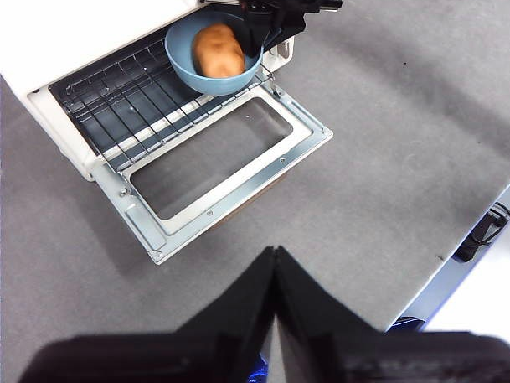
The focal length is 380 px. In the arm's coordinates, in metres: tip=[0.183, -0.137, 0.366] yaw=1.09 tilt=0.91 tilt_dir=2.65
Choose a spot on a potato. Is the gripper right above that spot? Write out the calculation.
Potato: pixel (220, 50)
Going straight down, the gripper lands at: (275, 376)
Offset right in the picture ≈ -0.064 m
Offset up in the picture ≈ 0.342 m
Picture right, in the arm's axes = (cos(yaw), sin(yaw)) = (cos(1.09), sin(1.09)) = (0.462, 0.887)
Picture up, in the arm's axes = (-sin(yaw), cos(yaw)) = (-0.887, 0.462)
Move = offset right * picture right + offset up * picture up = -0.064 * (0.462, 0.887) + 0.342 * (-0.887, 0.462) = (-0.333, 0.101) m
Goal = tip + move = (0.183, -0.137) + (-0.333, 0.101) = (-0.150, -0.036) m
Distance to move = sqrt((-0.333)^2 + 0.101^2) = 0.348 m
Lined up (within 0.02 m)? 0.348 >= 0.02, so no
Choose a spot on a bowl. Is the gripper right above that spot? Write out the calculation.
Bowl: pixel (188, 60)
Going straight down, the gripper lands at: (275, 376)
Offset right in the picture ≈ -0.109 m
Offset up in the picture ≈ 0.355 m
Picture right, in the arm's axes = (cos(yaw), sin(yaw)) = (cos(1.09), sin(1.09)) = (0.462, 0.887)
Picture up, in the arm's axes = (-sin(yaw), cos(yaw)) = (-0.887, 0.462)
Move = offset right * picture right + offset up * picture up = -0.109 * (0.462, 0.887) + 0.355 * (-0.887, 0.462) = (-0.365, 0.067) m
Goal = tip + move = (0.183, -0.137) + (-0.365, 0.067) = (-0.182, -0.070) m
Distance to move = sqrt((-0.365)^2 + 0.067^2) = 0.371 m
Lined up (within 0.02 m)? 0.371 >= 0.02, so no
